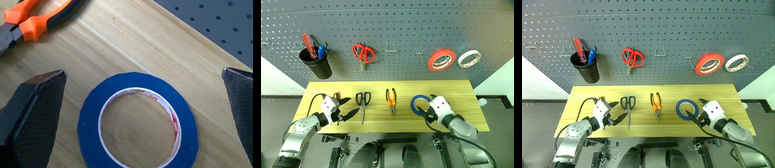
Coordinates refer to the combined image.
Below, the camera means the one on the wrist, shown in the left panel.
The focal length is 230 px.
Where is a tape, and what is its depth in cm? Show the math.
Location: (137, 140)
Opposite edges: (79, 139), (196, 128)
Size in pixels = √((196 - 79)² + (139 - 128)²) = 118 px
True size ≈ 11.3 cm
Distance from the camera = focal length · true size / size in pixels = 230 · 11.3 / 118 = 22.0 cm
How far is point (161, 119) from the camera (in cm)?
23.1
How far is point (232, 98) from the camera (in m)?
0.095
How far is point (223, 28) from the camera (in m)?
0.275
